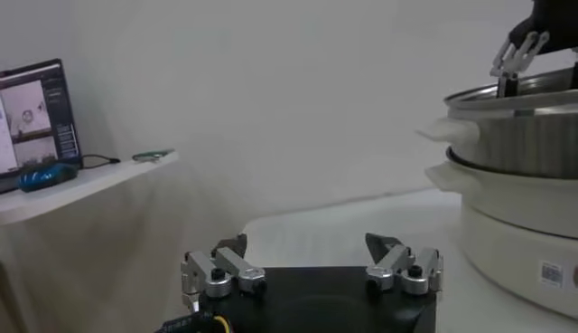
### Guess how far the spot at pixel [496, 219] is from the lens. Tell me briefly.
It's 319 millimetres away.

### The steamer at [524, 136] — depth? Tell me briefly.
Roughly 264 millimetres.

### Please identify which of the spot at pixel [0, 218] and the spot at pixel [417, 185] is nearest the camera. Tell me briefly.
the spot at pixel [0, 218]

### distance from camera to the monitor at [32, 113]? Tell me briefly.
About 682 millimetres.

### depth from camera for the spot at pixel [282, 99]
Tell me briefly.
I'd say 682 millimetres.

### Camera distance of the spot at pixel [269, 70]? Tell me briefly.
About 671 millimetres.

### What's the straight distance from the steamer at [524, 136] over to the monitor at [32, 113]? Tell me briefly.
I'd say 920 millimetres.

